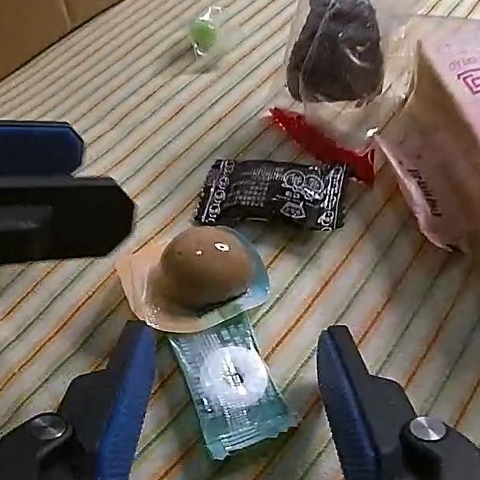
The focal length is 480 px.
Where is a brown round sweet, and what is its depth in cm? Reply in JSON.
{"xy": [203, 265], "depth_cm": 13.3}
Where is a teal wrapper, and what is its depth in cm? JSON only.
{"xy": [238, 403], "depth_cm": 11.9}
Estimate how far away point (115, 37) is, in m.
0.24
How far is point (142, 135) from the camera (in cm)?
19.5
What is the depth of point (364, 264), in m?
0.15
